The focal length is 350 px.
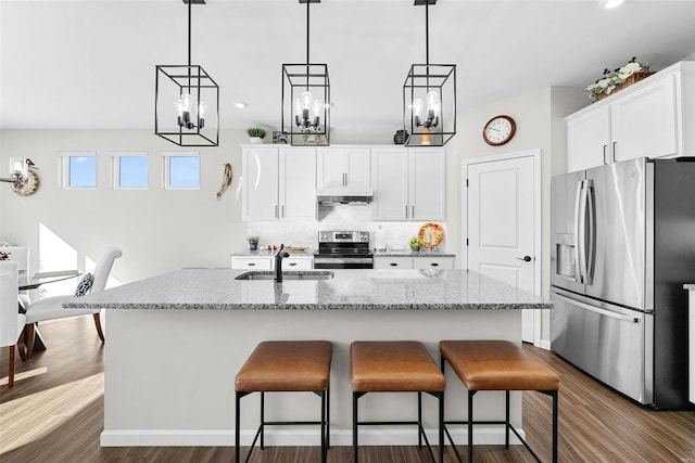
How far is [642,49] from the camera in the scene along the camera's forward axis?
2.84m

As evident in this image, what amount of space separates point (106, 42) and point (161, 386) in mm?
2588

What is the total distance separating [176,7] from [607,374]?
4.01 m

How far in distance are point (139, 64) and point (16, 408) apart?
281 centimetres

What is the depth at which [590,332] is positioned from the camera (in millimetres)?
2863

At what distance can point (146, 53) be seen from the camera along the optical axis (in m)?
2.91

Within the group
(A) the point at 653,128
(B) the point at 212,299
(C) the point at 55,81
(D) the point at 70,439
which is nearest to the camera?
(B) the point at 212,299

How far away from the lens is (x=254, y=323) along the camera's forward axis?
2047 millimetres

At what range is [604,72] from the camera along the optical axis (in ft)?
10.2

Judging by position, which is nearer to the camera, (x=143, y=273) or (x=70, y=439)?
(x=70, y=439)

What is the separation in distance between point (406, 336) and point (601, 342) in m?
1.79

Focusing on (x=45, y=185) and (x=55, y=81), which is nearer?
(x=55, y=81)

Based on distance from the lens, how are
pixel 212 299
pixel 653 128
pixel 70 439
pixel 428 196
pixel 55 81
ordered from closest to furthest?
pixel 212 299
pixel 70 439
pixel 653 128
pixel 55 81
pixel 428 196

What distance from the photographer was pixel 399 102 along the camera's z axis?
4.02 meters

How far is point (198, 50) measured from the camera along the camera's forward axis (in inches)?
112

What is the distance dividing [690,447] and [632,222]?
1374 mm

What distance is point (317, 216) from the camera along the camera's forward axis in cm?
473

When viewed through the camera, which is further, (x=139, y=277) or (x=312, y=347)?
(x=139, y=277)

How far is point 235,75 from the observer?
334 cm

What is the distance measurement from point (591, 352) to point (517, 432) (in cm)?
131

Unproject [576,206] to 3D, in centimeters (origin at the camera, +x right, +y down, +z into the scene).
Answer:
(190, -21, 294)

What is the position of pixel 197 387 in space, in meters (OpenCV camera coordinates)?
(-0.86, 0.89, 2.03)

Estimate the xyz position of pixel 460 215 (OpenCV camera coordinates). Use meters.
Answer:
(1.39, -0.20, 4.35)
